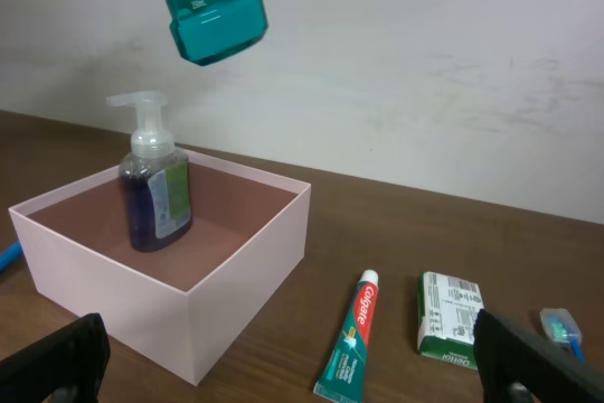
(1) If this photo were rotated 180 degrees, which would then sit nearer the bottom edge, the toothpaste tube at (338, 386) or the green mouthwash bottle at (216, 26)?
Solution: the green mouthwash bottle
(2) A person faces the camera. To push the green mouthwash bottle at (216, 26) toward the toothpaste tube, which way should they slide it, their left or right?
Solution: left
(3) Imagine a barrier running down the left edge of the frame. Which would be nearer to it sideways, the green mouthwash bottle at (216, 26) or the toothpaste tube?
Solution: the green mouthwash bottle
